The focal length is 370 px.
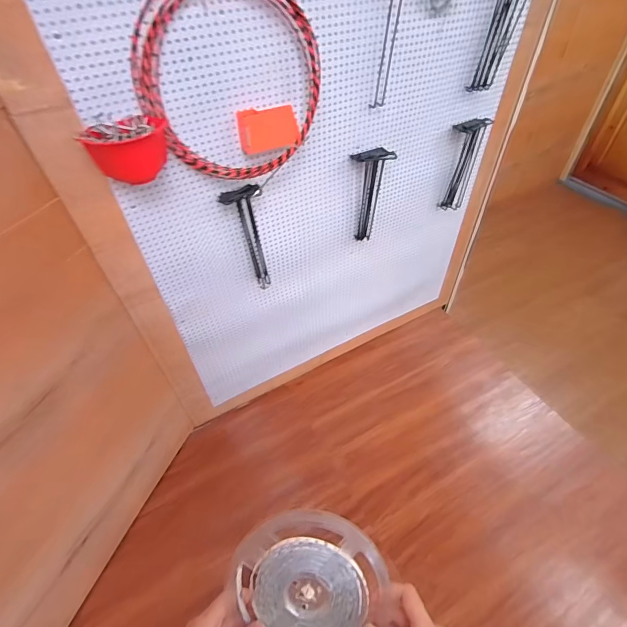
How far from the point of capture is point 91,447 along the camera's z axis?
100.9cm

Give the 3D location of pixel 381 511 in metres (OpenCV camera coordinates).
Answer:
(0.243, 0.703, 1.324)

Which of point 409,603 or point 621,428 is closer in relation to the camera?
point 409,603

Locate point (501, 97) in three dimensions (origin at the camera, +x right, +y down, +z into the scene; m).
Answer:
(0.612, -0.702, 1.211)

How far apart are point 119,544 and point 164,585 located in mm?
211

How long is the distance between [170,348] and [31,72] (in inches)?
28.99

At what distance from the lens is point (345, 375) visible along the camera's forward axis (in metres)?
1.69

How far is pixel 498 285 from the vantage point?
7.716 feet

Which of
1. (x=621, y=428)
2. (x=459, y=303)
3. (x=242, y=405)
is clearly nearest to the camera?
(x=242, y=405)

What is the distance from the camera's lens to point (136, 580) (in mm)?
1255

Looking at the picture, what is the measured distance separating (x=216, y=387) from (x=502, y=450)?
1155 millimetres

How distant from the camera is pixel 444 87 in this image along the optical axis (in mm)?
1073

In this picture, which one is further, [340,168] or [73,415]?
[340,168]

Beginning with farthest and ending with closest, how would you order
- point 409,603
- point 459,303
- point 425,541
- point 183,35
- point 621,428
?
point 459,303 → point 621,428 → point 425,541 → point 183,35 → point 409,603

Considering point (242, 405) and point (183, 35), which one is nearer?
point (183, 35)

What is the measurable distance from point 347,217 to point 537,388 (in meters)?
1.55

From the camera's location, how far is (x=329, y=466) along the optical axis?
1.48 m

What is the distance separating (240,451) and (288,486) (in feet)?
0.83

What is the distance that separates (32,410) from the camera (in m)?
0.83

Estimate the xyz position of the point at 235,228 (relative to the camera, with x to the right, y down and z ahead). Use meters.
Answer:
(-0.215, -0.235, 1.026)

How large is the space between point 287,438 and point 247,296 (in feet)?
2.20

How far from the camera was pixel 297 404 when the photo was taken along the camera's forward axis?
1621mm

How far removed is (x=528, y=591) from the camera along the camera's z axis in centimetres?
117.2
